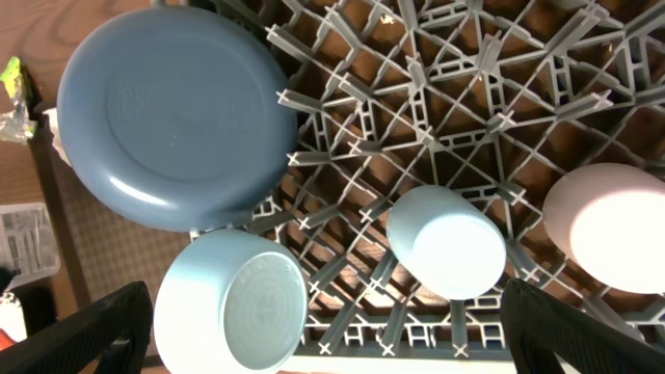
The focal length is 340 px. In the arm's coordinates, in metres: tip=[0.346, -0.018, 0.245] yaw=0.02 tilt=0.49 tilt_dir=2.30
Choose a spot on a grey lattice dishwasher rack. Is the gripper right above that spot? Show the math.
Grey lattice dishwasher rack: pixel (619, 91)
Going straight down, the gripper lands at: (401, 223)
Gap right in the image ≈ 0.156 m
Gap up in the image ≈ 0.101 m
Image right, in the arm's axes = (cos(yaw), sin(yaw)) = (cos(0.02), sin(0.02)) = (1.000, 0.020)
Image up, in the arm's axes = (-sin(yaw), cos(yaw)) = (-0.020, 1.000)
Move = gap right × image right + gap up × image up = 0.156 × (1.000, 0.020) + 0.101 × (-0.020, 1.000) = (0.154, 0.104) m
Goal = tip + move = (0.346, -0.018) + (0.154, 0.104) = (0.500, 0.086) m
Distance to move = √(0.154² + 0.104²) = 0.186 m
Lined up (within 0.02 m)? 0.186 ≥ 0.02, so no
